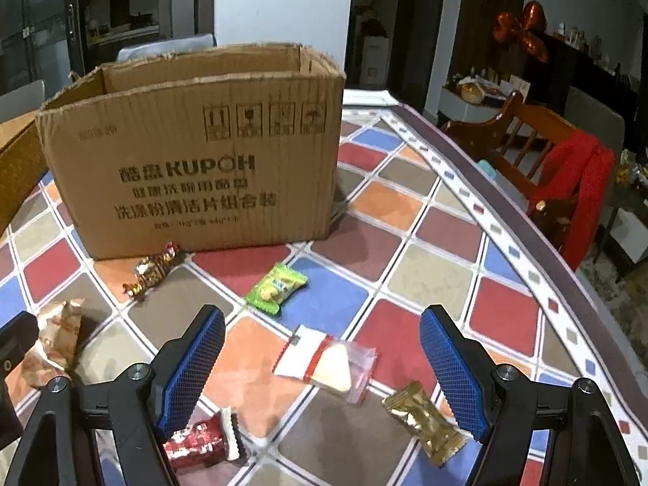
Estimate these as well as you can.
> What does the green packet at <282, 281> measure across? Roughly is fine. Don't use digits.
twenty-four millimetres
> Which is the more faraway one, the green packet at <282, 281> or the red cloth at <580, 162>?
the red cloth
